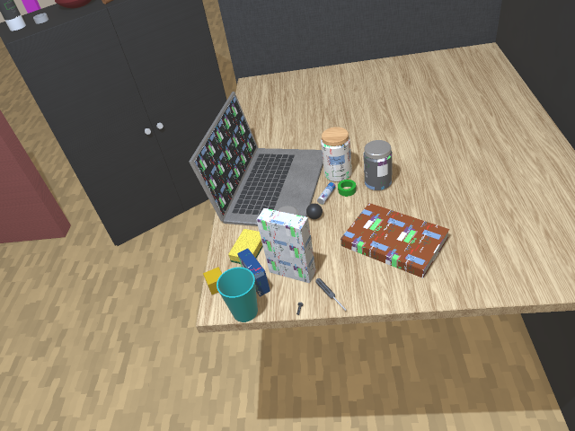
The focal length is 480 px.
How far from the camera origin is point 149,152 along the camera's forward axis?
218.5cm

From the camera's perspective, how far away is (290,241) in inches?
39.86

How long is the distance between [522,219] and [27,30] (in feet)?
5.720

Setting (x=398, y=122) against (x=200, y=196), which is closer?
(x=398, y=122)

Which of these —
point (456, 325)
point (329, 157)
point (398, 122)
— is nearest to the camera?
point (329, 157)

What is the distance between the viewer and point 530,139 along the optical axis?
4.443 ft

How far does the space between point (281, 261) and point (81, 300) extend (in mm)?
1424

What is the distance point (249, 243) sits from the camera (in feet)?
3.825

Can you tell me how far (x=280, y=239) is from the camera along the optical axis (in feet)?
3.356

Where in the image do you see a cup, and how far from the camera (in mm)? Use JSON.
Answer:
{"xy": [235, 286], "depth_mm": 1042}

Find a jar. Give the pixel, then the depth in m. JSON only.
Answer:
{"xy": [336, 153], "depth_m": 1.266}

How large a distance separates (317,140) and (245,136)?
230mm

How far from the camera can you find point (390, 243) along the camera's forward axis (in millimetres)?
1108

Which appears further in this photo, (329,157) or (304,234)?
(329,157)

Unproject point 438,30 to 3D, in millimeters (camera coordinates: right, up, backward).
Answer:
(540, 664, -1754)

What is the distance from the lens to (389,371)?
1701 mm

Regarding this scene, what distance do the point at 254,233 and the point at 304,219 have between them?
0.233 metres

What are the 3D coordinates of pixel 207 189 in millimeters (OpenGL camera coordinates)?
(-202, 67, -1200)

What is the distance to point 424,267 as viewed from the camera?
1.047 meters

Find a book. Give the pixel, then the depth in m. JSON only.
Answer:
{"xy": [395, 239], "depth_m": 1.116}

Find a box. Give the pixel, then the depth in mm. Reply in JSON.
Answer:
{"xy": [287, 244], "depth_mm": 1026}
